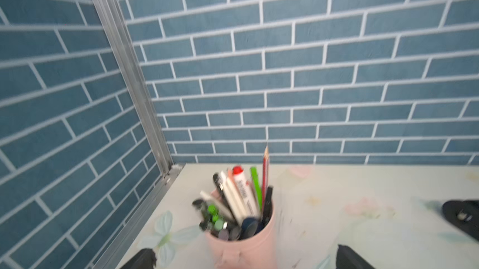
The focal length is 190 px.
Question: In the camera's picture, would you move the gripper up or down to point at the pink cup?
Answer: Down.

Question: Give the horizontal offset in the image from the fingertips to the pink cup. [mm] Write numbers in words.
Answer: Right by four millimetres.

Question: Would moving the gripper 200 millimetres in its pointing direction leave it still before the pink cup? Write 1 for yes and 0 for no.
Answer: 0

